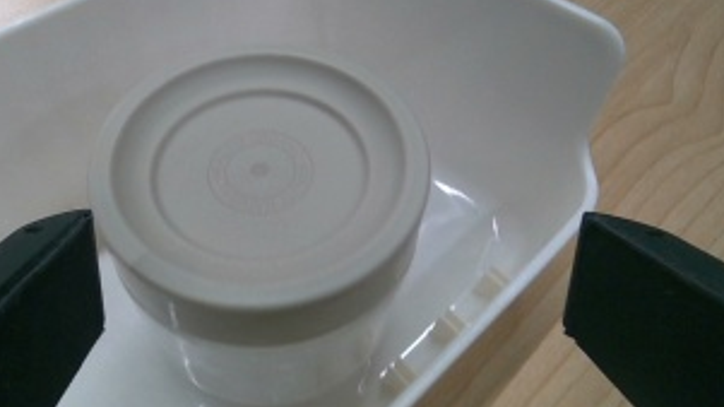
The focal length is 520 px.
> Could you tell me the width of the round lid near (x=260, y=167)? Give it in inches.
2.9 inches
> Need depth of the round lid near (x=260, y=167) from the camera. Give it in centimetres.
12.8 centimetres
